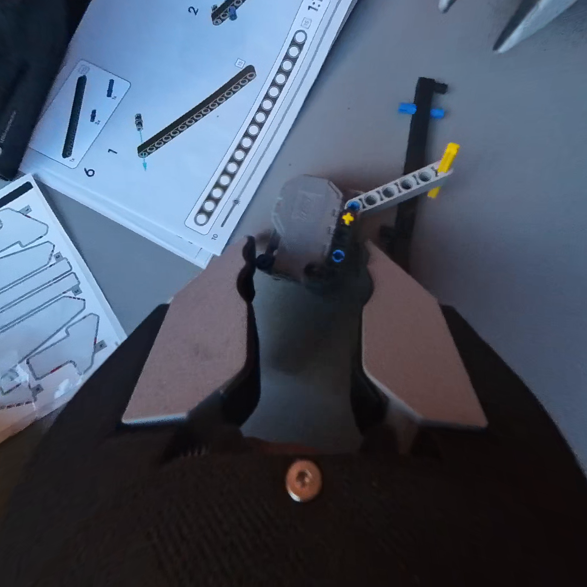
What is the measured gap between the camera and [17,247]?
0.157 meters

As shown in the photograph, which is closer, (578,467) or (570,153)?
(578,467)

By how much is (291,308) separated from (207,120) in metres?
0.111

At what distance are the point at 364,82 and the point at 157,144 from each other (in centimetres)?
12.0

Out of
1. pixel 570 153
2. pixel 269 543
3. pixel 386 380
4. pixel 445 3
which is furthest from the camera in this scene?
pixel 570 153

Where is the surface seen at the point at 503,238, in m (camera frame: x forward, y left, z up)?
(0.155, -0.112, 0.030)

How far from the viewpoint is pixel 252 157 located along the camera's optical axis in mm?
158

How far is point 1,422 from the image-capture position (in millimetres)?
152

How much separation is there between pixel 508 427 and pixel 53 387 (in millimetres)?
181

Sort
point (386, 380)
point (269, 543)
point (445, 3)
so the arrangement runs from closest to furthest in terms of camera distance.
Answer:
point (269, 543) < point (386, 380) < point (445, 3)

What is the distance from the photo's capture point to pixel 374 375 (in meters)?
0.072

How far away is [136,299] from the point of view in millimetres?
155

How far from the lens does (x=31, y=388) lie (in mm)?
152

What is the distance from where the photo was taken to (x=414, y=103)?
0.158 metres

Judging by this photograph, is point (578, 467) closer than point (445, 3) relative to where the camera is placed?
Yes

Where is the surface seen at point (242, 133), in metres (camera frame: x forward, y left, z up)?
(0.159, 0.028, 0.087)

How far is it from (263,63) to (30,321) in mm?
177

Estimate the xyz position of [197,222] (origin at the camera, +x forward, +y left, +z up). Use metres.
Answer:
(0.157, 0.049, 0.038)

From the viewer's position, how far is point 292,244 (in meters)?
0.128

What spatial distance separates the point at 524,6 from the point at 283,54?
0.361 feet

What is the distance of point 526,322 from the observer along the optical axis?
0.152 metres

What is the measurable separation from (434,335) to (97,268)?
157mm
